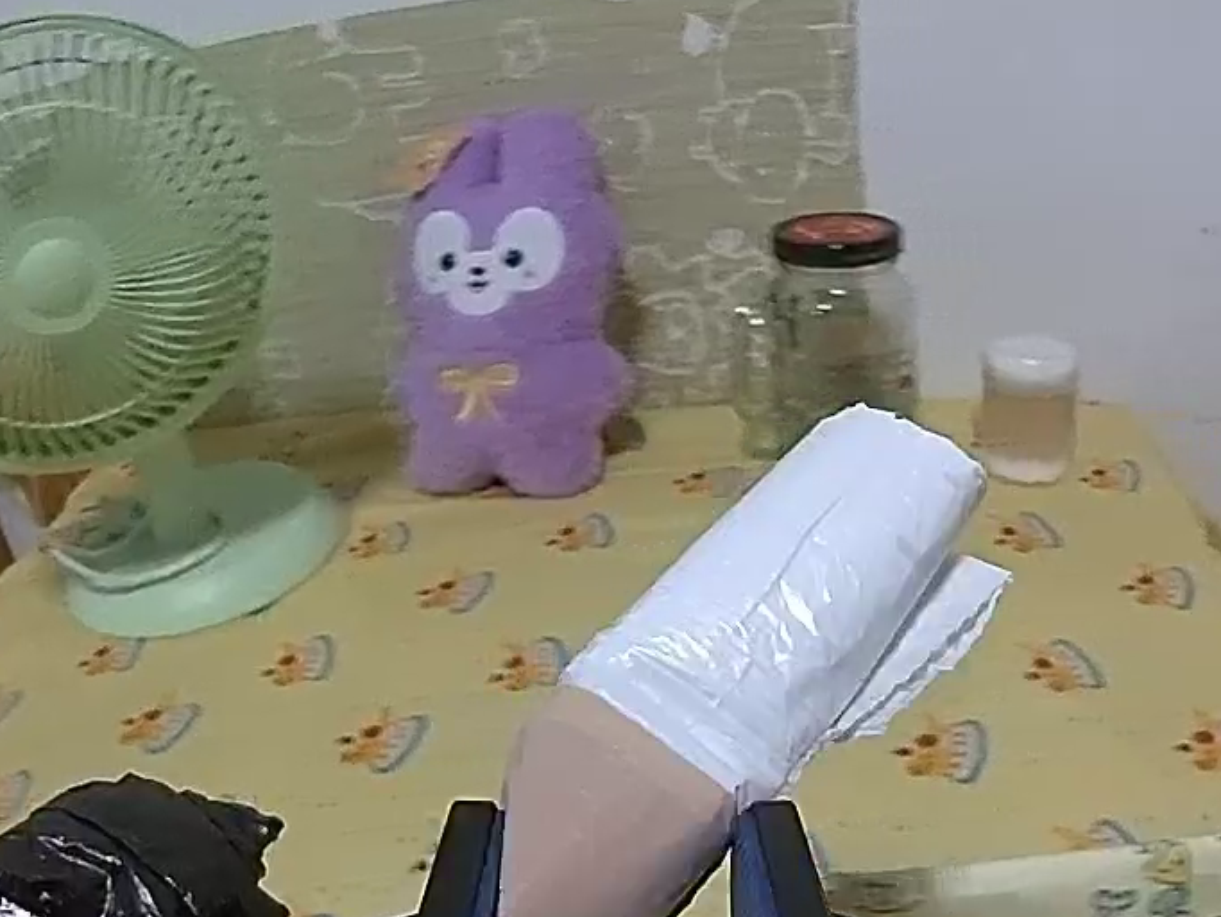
Say someone nudges the green fan straight away from the middle of the picture. Would it slide left or right?
a: left
b: right
a: left
Would light from a torch held at the green fan have to travel left or right across the picture to reach the purple plush?
a: left
b: right
b: right
